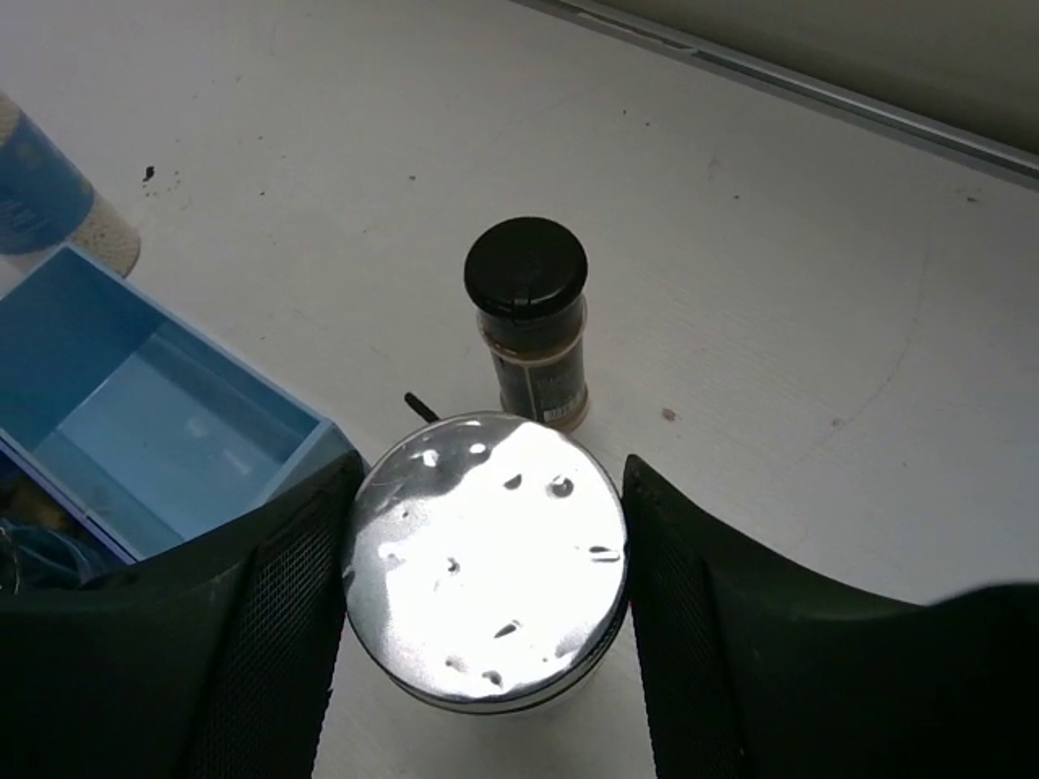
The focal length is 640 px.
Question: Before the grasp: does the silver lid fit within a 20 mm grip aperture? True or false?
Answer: False

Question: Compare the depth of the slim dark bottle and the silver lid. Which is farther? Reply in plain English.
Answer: When the slim dark bottle and the silver lid are compared by camera distance, the farther is the slim dark bottle.

